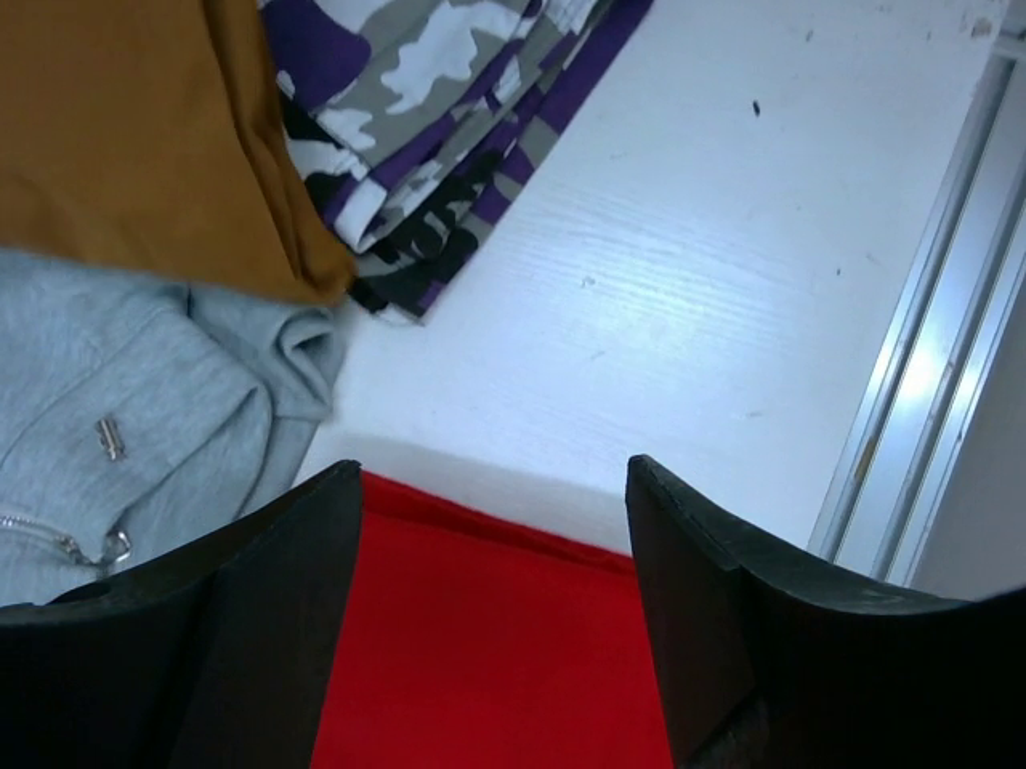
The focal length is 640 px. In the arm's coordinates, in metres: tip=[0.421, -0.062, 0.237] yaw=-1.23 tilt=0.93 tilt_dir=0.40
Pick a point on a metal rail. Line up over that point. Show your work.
Metal rail: at (922, 354)
Spot straight below the gripper: (536, 443)
Error right in the image ≈ 0.212 m
Error up in the image ≈ 0.046 m
Image right, in the arm's axes = (cos(yaw), sin(yaw)) = (cos(-1.23), sin(-1.23)) = (0.334, -0.942)
Image up, in the arm's axes = (-sin(yaw), cos(yaw)) = (0.942, 0.334)
Move = error right * image right + error up * image up = 0.212 * (0.334, -0.942) + 0.046 * (0.942, 0.334) = (0.114, -0.184) m
New position = tip + move = (0.421, -0.062) + (0.114, -0.184) = (0.535, -0.246) m
Distance to move = sqrt(0.114^2 + (-0.184)^2) = 0.216 m
Lined up before the move (within 0.02 m)? 0.216 >= 0.02, so no
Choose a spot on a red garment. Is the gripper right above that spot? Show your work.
Red garment: at (483, 643)
Spot straight below the gripper: (536, 443)
Error right in the image ≈ -0.025 m
Error up in the image ≈ -0.097 m
Image right, in the arm's axes = (cos(yaw), sin(yaw)) = (cos(-1.23), sin(-1.23)) = (0.334, -0.942)
Image up, in the arm's axes = (-sin(yaw), cos(yaw)) = (0.942, 0.334)
Move = error right * image right + error up * image up = -0.025 * (0.334, -0.942) + (-0.097) * (0.942, 0.334) = (-0.100, -0.009) m
New position = tip + move = (0.421, -0.062) + (-0.100, -0.009) = (0.321, -0.071) m
Distance to move = sqrt((-0.100)^2 + (-0.009)^2) = 0.100 m
Lined up (within 0.02 m)? 0.100 >= 0.02, so no
